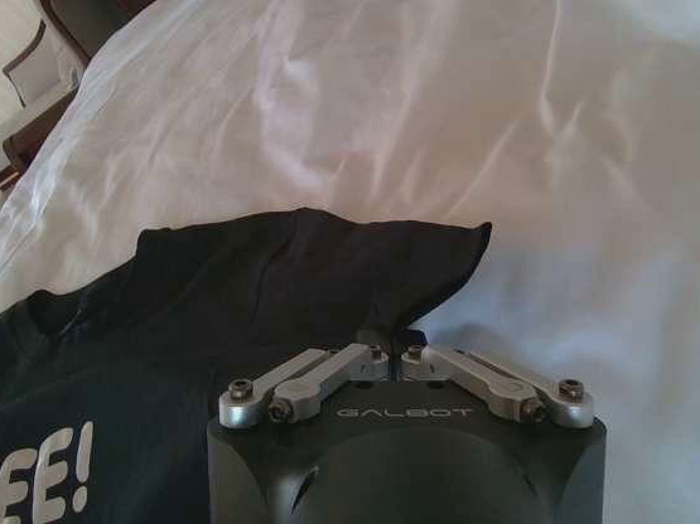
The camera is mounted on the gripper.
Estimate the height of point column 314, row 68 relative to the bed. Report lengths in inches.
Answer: About 0.0in.
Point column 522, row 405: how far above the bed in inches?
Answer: About 2.8in.
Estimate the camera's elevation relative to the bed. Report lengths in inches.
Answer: About 7.5in.
